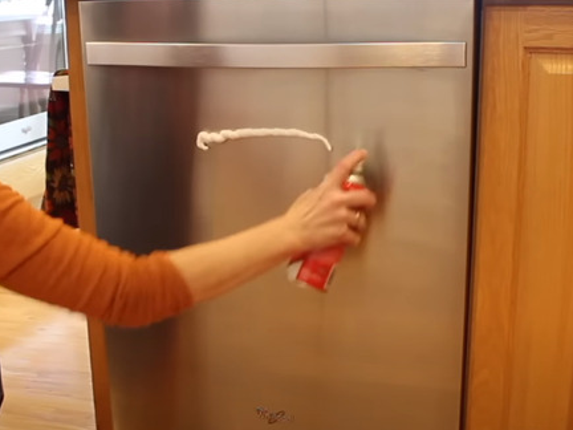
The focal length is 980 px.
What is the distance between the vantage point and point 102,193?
5.09 feet

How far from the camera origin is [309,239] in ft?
3.32

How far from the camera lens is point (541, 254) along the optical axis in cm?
141

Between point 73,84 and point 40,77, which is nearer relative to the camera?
point 73,84

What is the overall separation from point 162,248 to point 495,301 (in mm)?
514

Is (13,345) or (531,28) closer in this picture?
(531,28)

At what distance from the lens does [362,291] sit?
146cm

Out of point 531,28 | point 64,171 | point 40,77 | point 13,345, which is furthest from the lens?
point 40,77

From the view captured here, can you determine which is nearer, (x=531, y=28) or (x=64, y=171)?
(x=531, y=28)

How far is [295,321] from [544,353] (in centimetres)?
37

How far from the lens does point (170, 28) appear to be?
4.73 ft

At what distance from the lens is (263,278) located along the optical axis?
150 centimetres

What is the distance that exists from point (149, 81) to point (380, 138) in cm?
36

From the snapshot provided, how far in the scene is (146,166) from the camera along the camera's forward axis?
1.51 m

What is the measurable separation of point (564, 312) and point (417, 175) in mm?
294

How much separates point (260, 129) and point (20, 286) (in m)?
0.59

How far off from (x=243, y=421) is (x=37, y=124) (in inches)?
79.4

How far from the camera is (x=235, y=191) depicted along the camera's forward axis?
1472mm

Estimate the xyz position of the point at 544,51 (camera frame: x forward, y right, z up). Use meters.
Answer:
(1.33, 0.35, 0.22)

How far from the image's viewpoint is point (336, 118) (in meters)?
1.39

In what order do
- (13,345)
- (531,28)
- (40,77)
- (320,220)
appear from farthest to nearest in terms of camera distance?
(40,77) → (13,345) → (531,28) → (320,220)

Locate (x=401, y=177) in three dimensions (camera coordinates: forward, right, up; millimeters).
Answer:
(1397, 163, 54)

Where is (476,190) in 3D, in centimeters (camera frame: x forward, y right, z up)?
(141, 27, 3)
